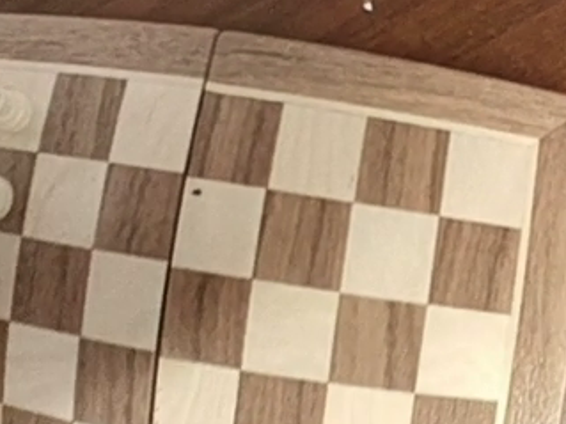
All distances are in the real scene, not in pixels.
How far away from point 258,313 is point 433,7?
142 millimetres

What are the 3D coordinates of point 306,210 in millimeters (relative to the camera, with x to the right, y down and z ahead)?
(8, -1, 201)

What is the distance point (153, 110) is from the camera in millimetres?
209

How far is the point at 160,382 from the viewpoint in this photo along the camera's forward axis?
197 mm

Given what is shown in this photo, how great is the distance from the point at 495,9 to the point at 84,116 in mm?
171

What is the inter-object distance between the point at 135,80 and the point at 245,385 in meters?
0.113

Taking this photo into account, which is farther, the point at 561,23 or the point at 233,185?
the point at 561,23

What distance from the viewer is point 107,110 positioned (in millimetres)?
210

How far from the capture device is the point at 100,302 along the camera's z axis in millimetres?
202

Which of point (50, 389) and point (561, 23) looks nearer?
point (50, 389)

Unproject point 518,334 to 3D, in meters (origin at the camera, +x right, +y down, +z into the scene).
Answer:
(0.080, 0.043, 0.191)

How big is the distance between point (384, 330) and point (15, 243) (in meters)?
0.136

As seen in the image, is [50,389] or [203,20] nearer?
[50,389]

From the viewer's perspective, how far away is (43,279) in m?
0.204

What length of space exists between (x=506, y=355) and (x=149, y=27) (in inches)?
6.88

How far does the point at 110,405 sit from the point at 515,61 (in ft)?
0.675

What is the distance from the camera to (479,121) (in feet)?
0.661

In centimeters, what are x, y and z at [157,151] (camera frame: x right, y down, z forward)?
(-4.4, -2.1, 20.7)

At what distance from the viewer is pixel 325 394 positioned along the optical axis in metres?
0.193

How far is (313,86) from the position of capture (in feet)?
0.677

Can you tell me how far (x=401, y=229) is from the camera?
7.81 inches
